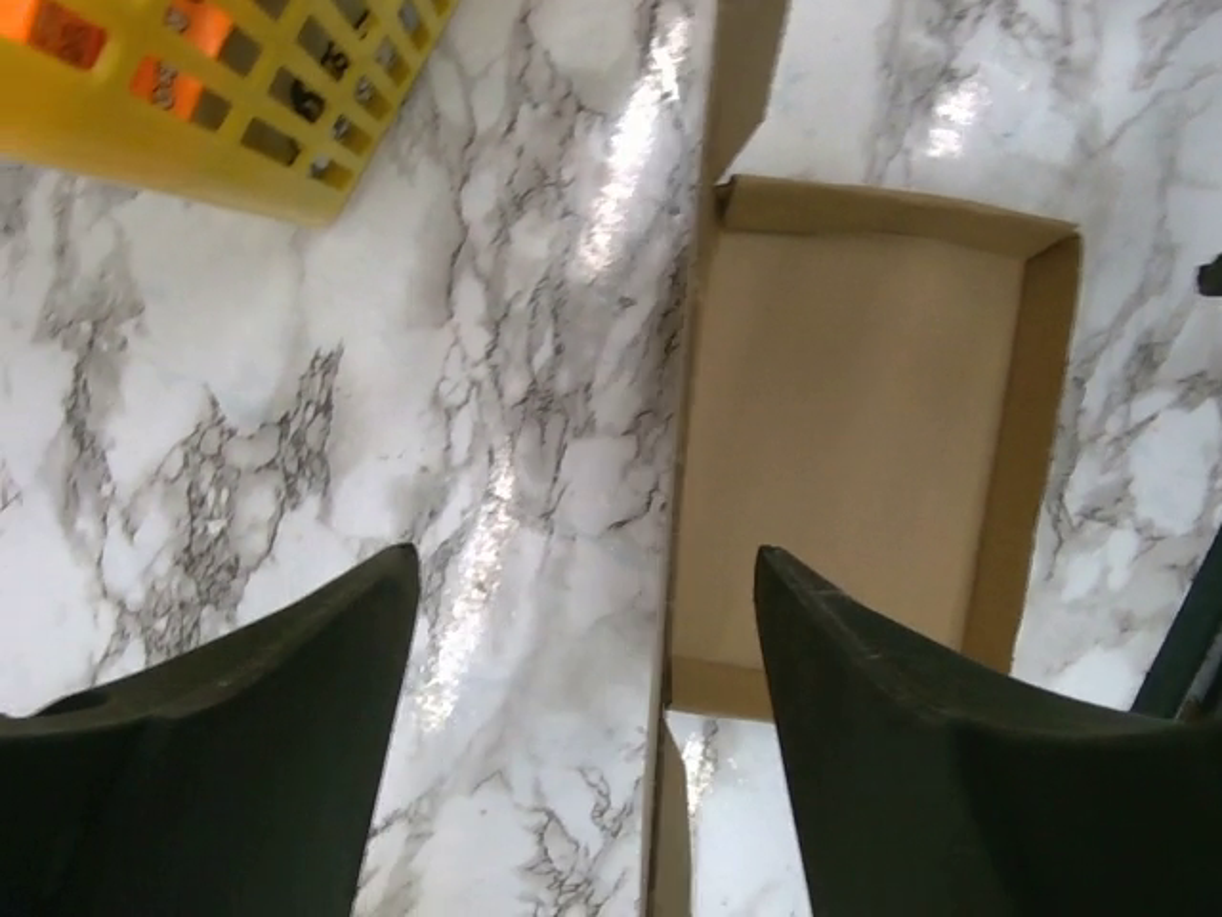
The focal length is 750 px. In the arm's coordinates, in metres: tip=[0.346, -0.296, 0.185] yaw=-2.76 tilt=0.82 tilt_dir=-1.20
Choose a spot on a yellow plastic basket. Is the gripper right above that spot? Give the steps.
Yellow plastic basket: at (256, 106)
Spot straight below the gripper: (594, 490)
Offset right in the image ≈ -0.084 m
Offset up in the image ≈ 0.108 m
Image right, in the arm's axes = (cos(yaw), sin(yaw)) = (cos(-2.76), sin(-2.76)) = (-0.928, -0.372)
Image up, in the arm's axes = (-sin(yaw), cos(yaw)) = (0.372, -0.928)
Move = offset right × image right + offset up × image up = -0.084 × (-0.928, -0.372) + 0.108 × (0.372, -0.928) = (0.118, -0.069) m
Goal = tip + move = (0.346, -0.296) + (0.118, -0.069) = (0.464, -0.365) m
Length of the move = √(0.118² + (-0.069)²) = 0.137 m
Lined up (within 0.02 m)? 0.137 ≥ 0.02, so no
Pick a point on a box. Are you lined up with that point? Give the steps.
Box: at (875, 348)
Spot straight below the gripper: (594, 490)
Offset right in the image ≈ 0.115 m
Offset up in the image ≈ 0.059 m
Image right, in the arm's axes = (cos(yaw), sin(yaw)) = (cos(-2.76), sin(-2.76)) = (-0.928, -0.372)
Image up, in the arm's axes = (-sin(yaw), cos(yaw)) = (0.372, -0.928)
Move = offset right × image right + offset up × image up = 0.115 × (-0.928, -0.372) + 0.059 × (0.372, -0.928) = (-0.085, -0.098) m
Goal = tip + move = (0.346, -0.296) + (-0.085, -0.098) = (0.261, -0.394) m
Length of the move = √((-0.085)² + (-0.098)²) = 0.130 m
Lined up (within 0.02 m)? 0.130 ≥ 0.02, so no
